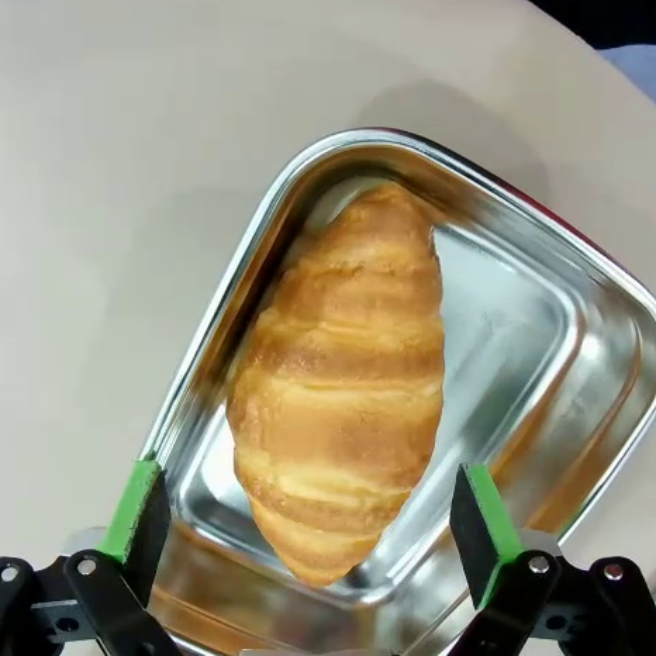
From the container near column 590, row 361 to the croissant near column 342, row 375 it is 9.1 centimetres.
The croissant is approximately 6.7 centimetres in width.
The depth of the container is 16.0 centimetres.
